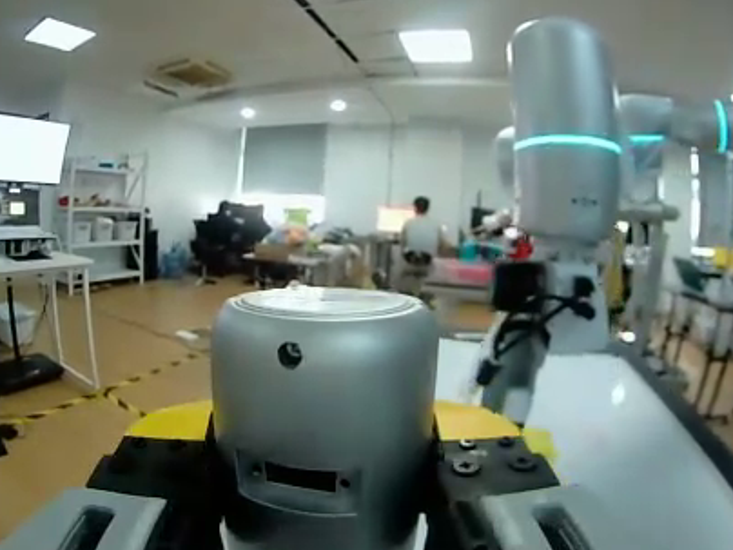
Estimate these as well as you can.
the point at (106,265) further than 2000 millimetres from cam Yep.
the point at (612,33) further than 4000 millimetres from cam Nope.
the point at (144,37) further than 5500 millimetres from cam Nope.
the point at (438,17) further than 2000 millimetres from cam Yep.
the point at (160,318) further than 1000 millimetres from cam Yep.
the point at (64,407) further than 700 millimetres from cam Yep.
